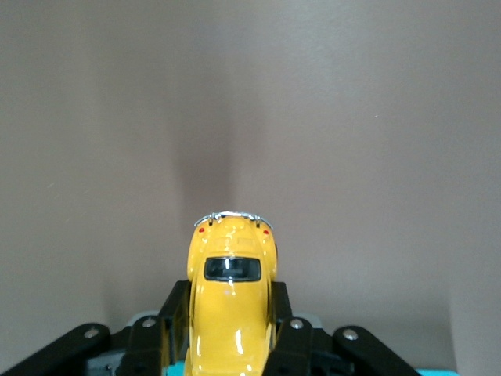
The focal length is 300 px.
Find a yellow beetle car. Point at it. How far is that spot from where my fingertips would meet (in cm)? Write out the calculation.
Where the fingertips would meet: at (232, 299), depth ~ 16.4 cm
Yellow beetle car: at (232, 256), depth ~ 14.2 cm
Ahead = object depth - fingertip depth = 14.2 - 16.4 = -2.2 cm
Right of the fingertips ~ 0.1 cm
Down from the fingertips ~ -2.8 cm
Straight-line distance = sqrt(ahead**2 + right**2 + down**2) = sqrt((-2.2)**2 + 0.1**2 + (-2.8)**2) = 3.6 cm
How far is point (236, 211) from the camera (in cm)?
28.1
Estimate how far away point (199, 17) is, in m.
0.262
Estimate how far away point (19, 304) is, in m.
0.307
